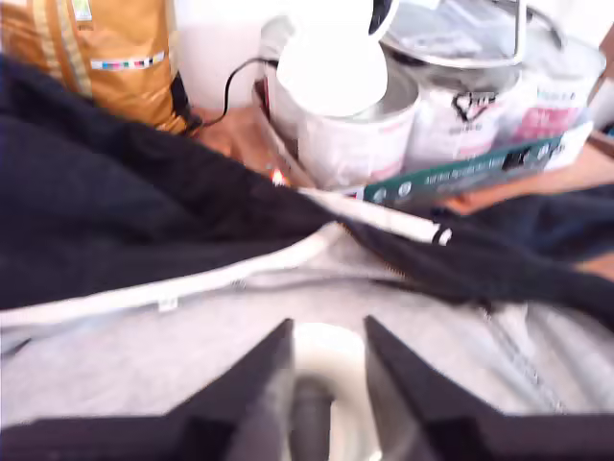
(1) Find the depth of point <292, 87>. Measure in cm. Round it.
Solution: 34 cm.
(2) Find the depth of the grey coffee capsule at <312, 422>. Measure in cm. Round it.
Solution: 27 cm.
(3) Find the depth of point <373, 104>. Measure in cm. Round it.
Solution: 35 cm.
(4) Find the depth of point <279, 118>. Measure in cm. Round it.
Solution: 43 cm.
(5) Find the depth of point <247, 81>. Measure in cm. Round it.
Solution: 53 cm.
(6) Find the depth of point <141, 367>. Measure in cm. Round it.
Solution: 31 cm.
